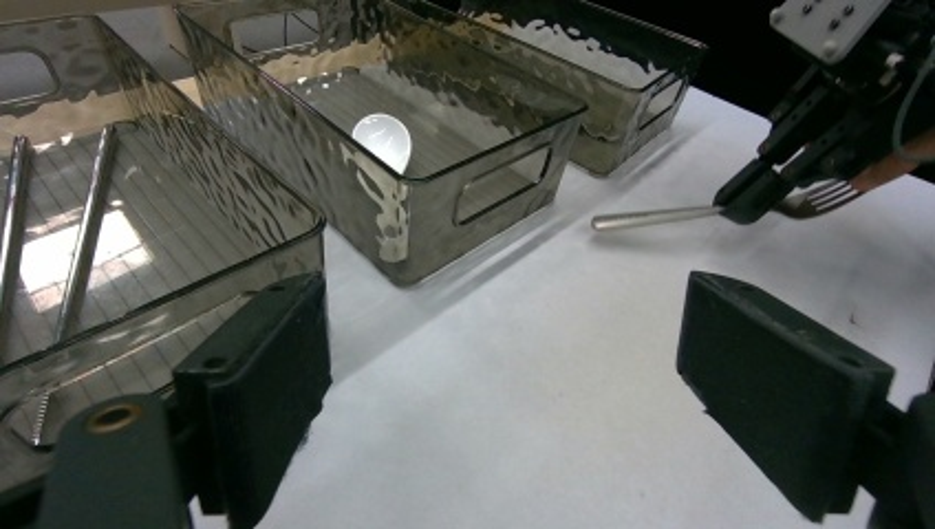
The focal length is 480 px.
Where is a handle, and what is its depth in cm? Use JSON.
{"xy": [618, 221], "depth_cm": 32.1}
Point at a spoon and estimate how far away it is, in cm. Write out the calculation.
Pixel: (380, 133)
Edges: (362, 119), (410, 155)
Size in the image = sqrt((410 - 362)^2 + (155 - 119)^2) = 60 px
Real size ≈ 4.5 cm
Depth = focal length * real size / size in the image = 480 * 4.5 / 60 = 36.0 cm
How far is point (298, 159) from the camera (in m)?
0.295
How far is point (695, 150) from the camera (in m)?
0.444
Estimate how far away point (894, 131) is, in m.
0.248
